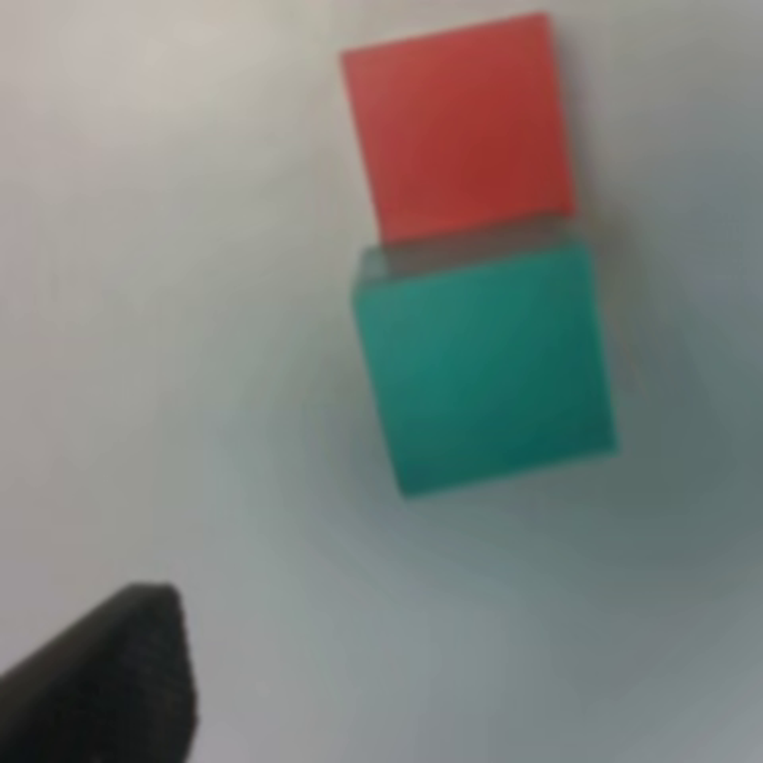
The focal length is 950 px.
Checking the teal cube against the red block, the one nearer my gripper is the teal cube.
